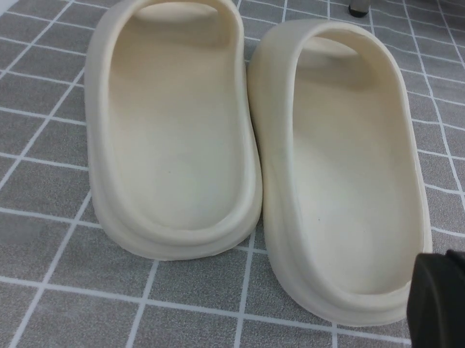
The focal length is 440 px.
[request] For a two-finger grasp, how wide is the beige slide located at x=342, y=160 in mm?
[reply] approx. 96 millimeters
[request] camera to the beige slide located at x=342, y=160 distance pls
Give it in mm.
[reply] approx. 292 millimeters
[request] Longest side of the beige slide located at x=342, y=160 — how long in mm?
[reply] approx. 181 millimeters
